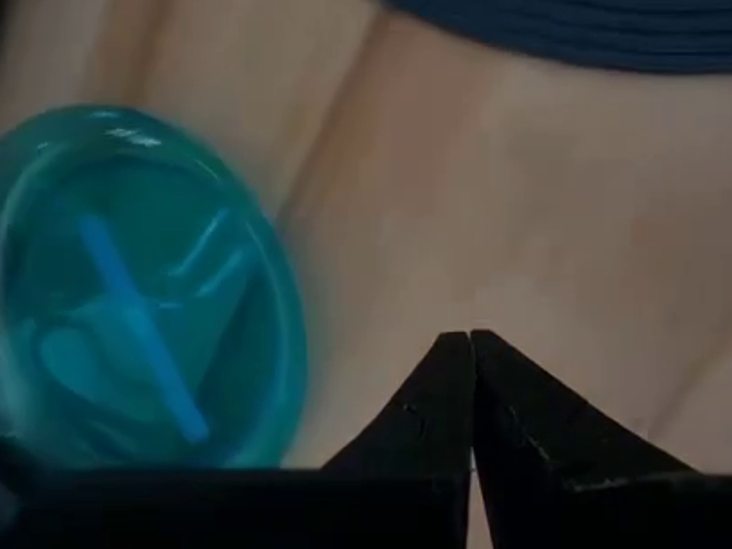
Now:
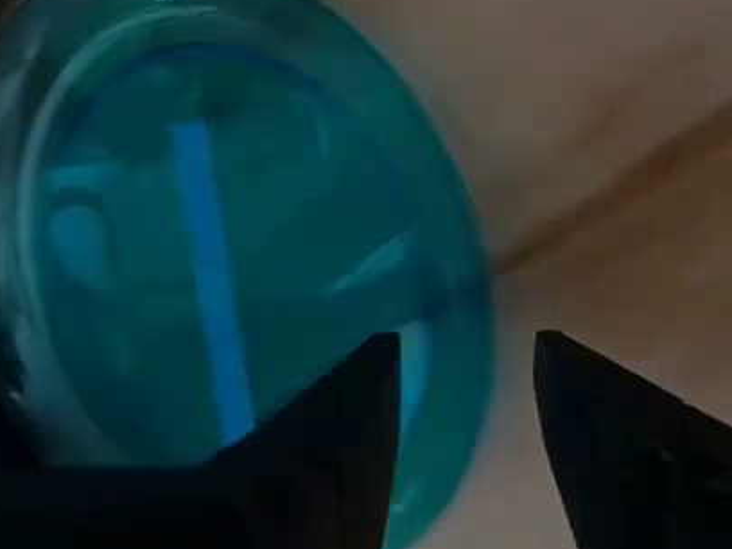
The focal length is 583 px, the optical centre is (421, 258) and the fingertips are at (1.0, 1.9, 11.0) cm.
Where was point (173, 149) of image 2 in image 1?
[84, 243]
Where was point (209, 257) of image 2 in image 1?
[129, 299]
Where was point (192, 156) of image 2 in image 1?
[97, 239]
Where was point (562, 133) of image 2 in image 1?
[277, 129]
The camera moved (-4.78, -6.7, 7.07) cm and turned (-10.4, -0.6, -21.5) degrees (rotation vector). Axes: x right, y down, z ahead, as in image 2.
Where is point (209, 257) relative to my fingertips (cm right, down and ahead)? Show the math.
In image 1: (129, 299)
Lens distortion: small
Without the rotation = (129, 299) rotated by (10.4, 0.6, 21.5) degrees = (156, 84)
Parallax in y = 84 − 257 = -173 px
Pixels from centre = 84 − 258 = -174 px
Depth = (focal length × move down − pixels from centre × move ahead) ÷ parallax = (583 × (-6.7) − (-174) × 7.07) ÷ (-173) = (-3906.1 − (-1230.18)) ÷ (-173) = -2675.92 ÷ (-173) = 15.5 cm
Right of the camera = (x − centre x) × depth ÷ focal length = (209 − 421) × 15.5 ÷ 583 = -5.6 cm
Down from the camera = (y − centre y) × depth ÷ focal length = (257 − 258) × 15.5 ÷ 583 = 0.0 cm
From the fingertips = (right, down, depth) − fingertips = (-5.6, 0.0, 15.5) − (1.0, 1.9, 11.0) = (-6.6, -1.9, 4.5) cm
Would the fingertips close on that exact spot? no
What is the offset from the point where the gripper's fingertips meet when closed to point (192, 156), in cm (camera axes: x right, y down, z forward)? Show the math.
In image 1: (97, 239)
Lens distortion: small
Without the rotation = (97, 239) rotated by (10.4, 0.6, 21.5) degrees = (142, 12)
Parallax in y = 12 − 156 = -144 px
Pixels from centre = 12 − 258 = -246 px
Depth = (focal length × move down − pixels from centre × move ahead) ÷ parallax = (583 × (-6.7) − (-246) × 7.07) ÷ (-144) = (-3906.1 − (-1739.22)) ÷ (-144) = -2166.88 ÷ (-144) = 15.0 cm
Right of the camera = (x − centre x) × depth ÷ focal length = (192 − 421) × 15.0 ÷ 583 = -5.9 cm
Down from the camera = (y − centre y) × depth ÷ focal length = (156 − 258) × 15.0 ÷ 583 = -2.6 cm
From the fingertips = (right, down, depth) − fingertips = (-5.9, -2.6, 15.0) − (1.0, 1.9, 11.0) = (-6.9, -4.5, 4.0) cm
Would the fingertips close on that exact spot? no
